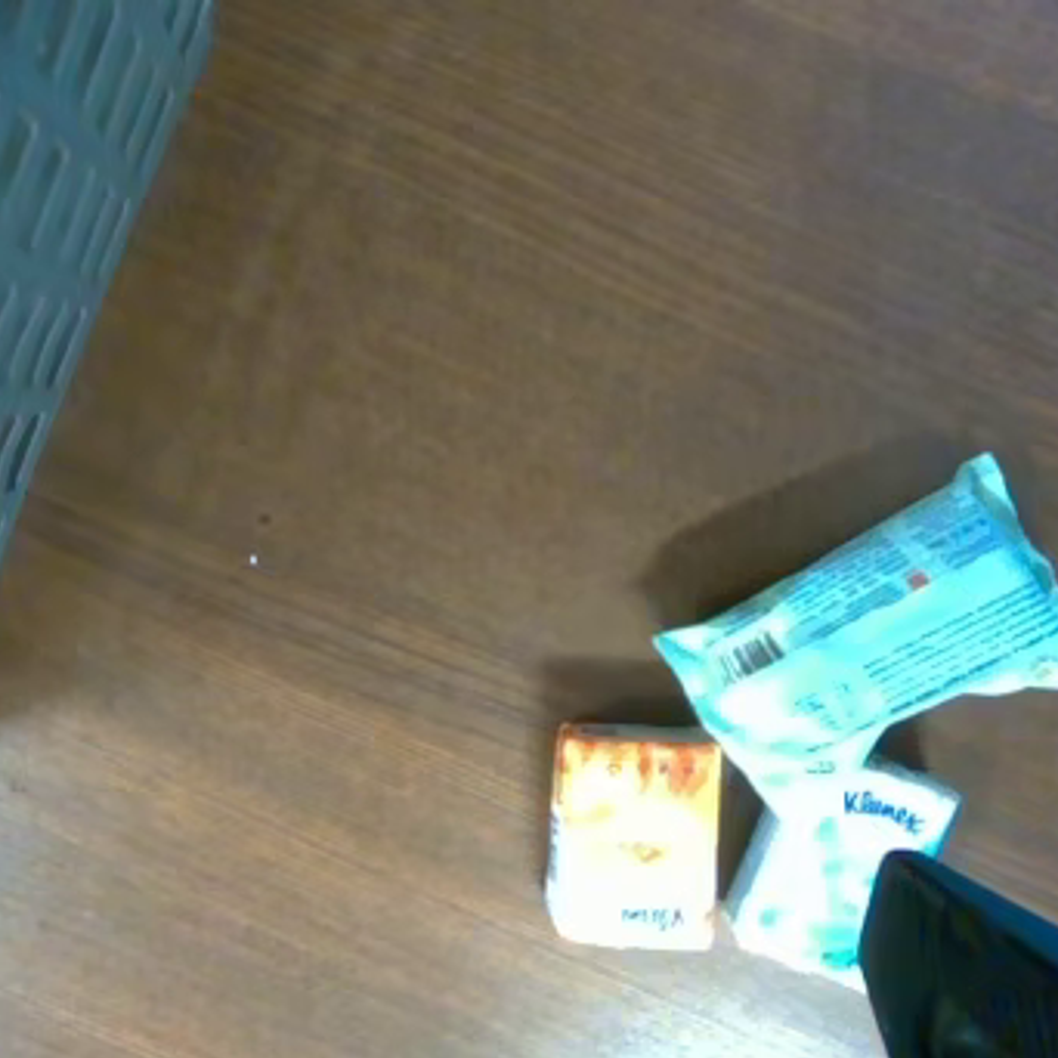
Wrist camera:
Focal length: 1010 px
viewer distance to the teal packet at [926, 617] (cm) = 32.0
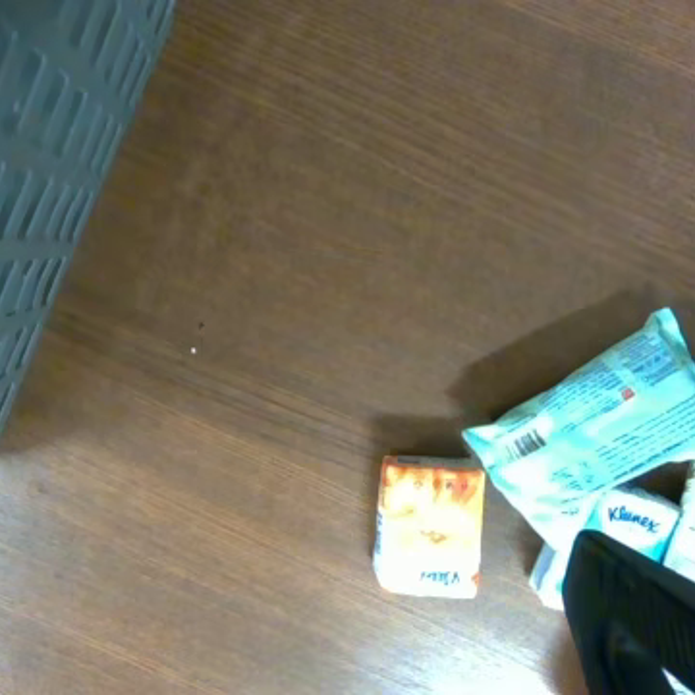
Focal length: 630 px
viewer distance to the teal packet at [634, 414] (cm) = 31.6
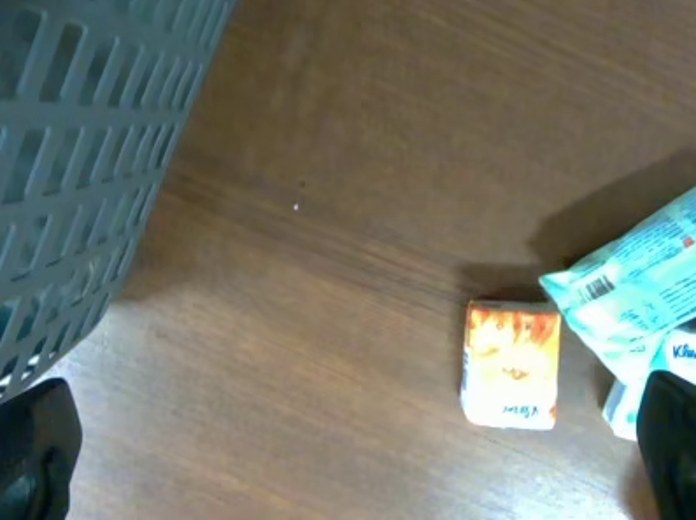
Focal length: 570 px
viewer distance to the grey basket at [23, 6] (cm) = 15.6
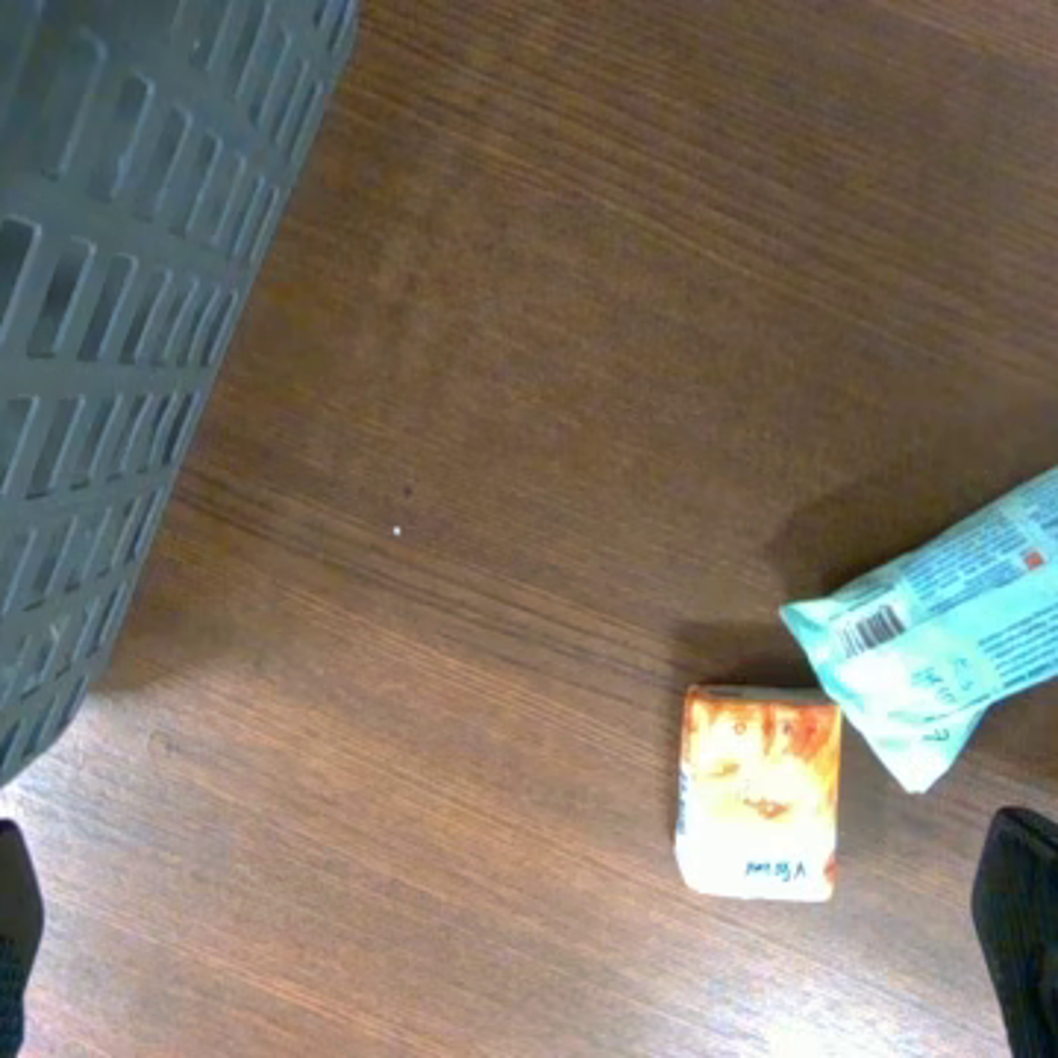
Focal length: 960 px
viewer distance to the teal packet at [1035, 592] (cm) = 31.6
